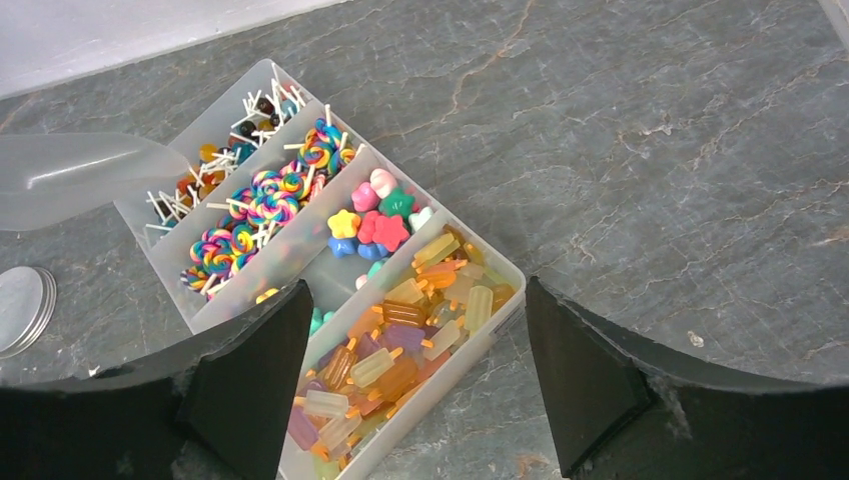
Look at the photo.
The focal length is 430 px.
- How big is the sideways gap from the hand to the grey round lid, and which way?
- 0.363m to the left.
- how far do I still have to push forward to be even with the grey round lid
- Roughly 0.137m.
